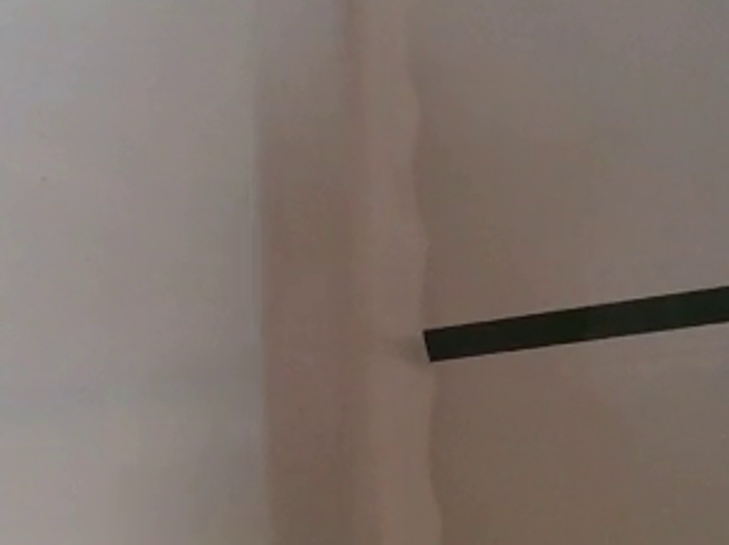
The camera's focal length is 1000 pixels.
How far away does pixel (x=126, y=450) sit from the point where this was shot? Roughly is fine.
13 cm.

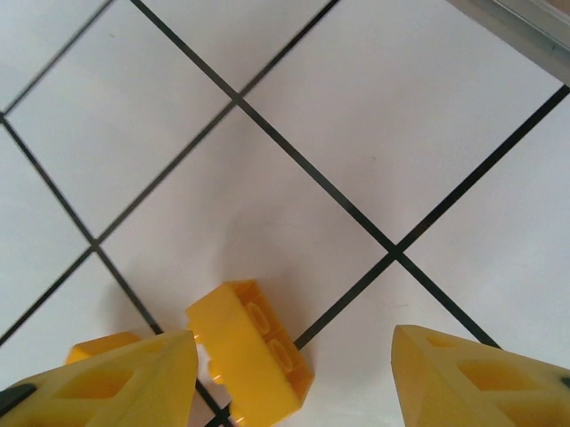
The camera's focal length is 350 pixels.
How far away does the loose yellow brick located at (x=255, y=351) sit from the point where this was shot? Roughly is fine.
12 cm.

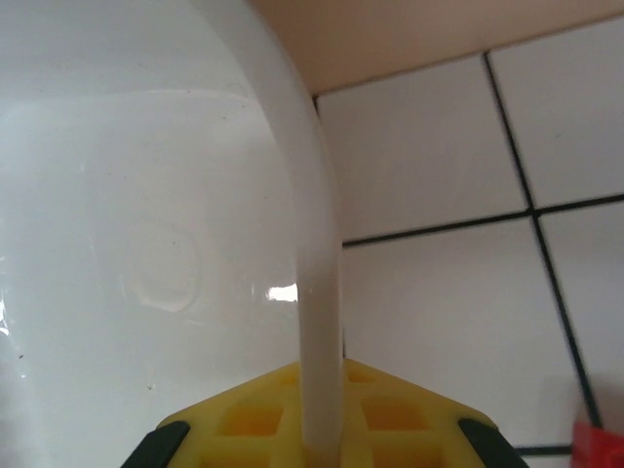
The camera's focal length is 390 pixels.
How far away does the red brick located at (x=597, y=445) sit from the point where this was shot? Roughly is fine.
14 cm.

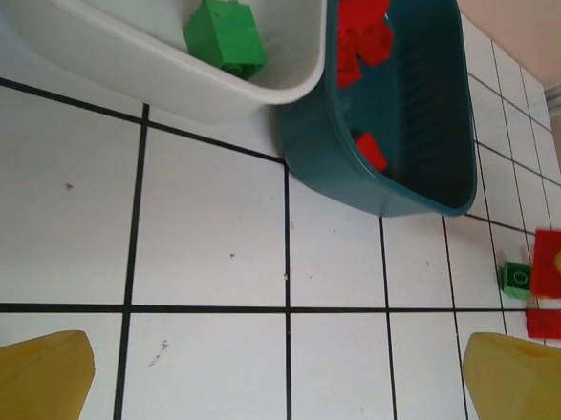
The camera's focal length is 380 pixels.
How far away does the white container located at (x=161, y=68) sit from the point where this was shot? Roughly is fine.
16 cm.

